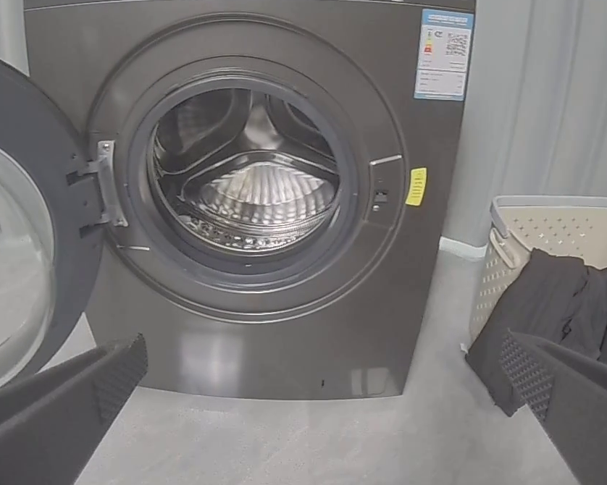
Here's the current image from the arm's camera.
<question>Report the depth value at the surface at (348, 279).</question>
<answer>Around 59.3 cm.</answer>
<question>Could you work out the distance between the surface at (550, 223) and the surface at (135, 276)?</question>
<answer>Around 88.7 cm.</answer>
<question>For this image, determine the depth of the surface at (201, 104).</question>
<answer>Around 73.3 cm.</answer>
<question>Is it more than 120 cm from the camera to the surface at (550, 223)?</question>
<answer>Nope.</answer>
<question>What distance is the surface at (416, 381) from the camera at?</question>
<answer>Around 81.6 cm.</answer>
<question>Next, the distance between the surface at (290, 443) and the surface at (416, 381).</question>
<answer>Around 30.4 cm.</answer>
